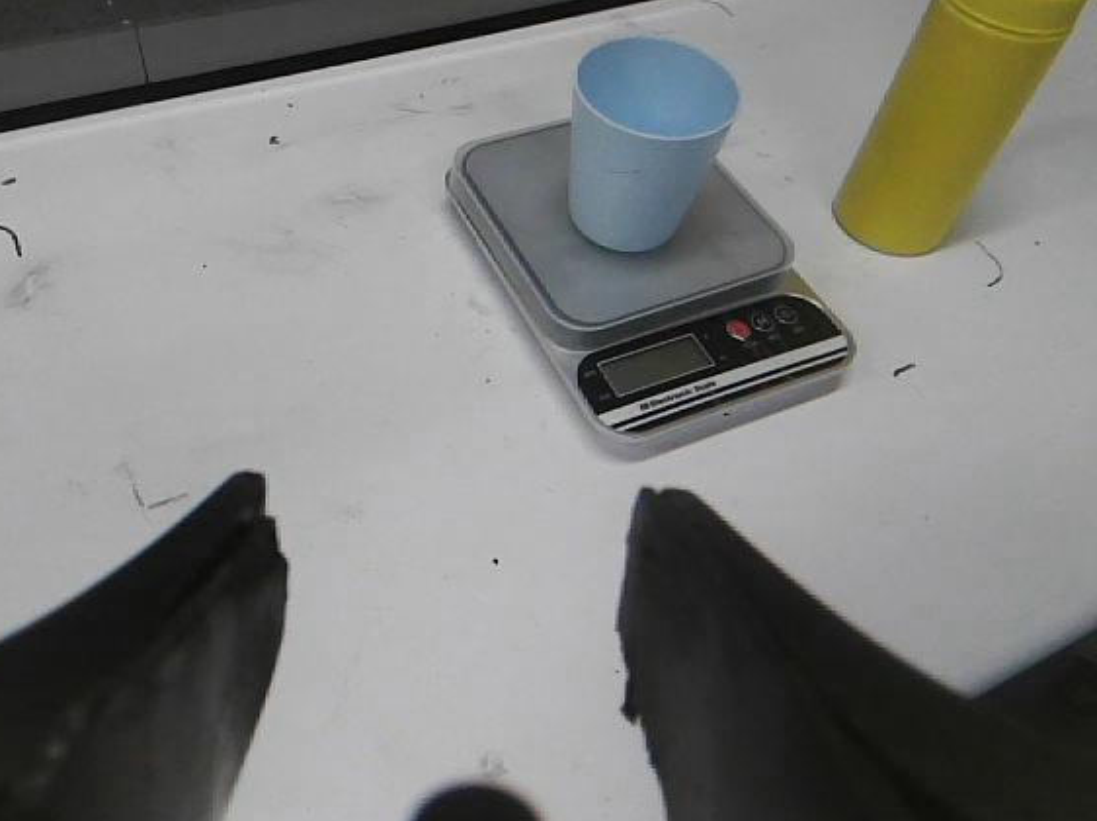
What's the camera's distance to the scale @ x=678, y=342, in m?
0.465 m
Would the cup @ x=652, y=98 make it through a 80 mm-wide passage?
Yes
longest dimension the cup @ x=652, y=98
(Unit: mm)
99 mm
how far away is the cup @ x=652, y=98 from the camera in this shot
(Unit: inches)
18.3 in
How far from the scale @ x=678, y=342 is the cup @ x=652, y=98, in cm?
11.9 cm
